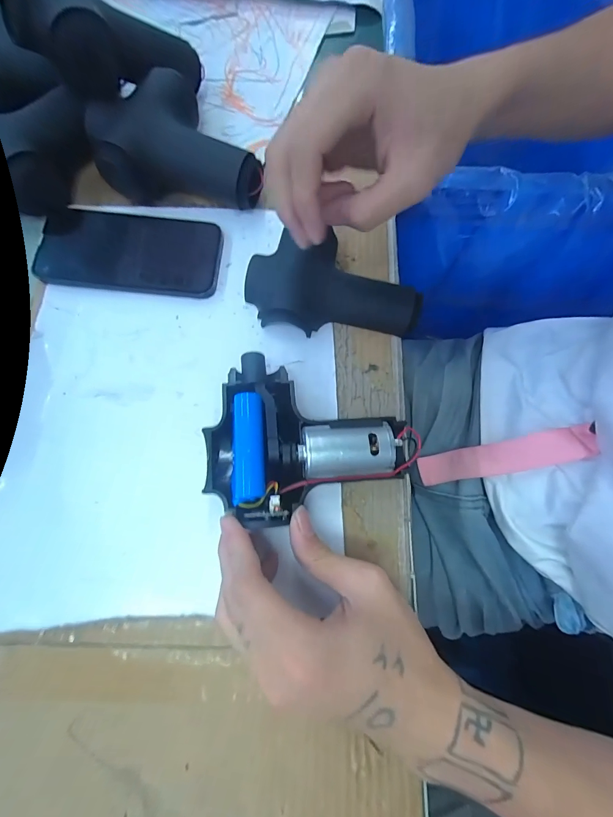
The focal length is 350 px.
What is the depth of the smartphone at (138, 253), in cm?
29.1
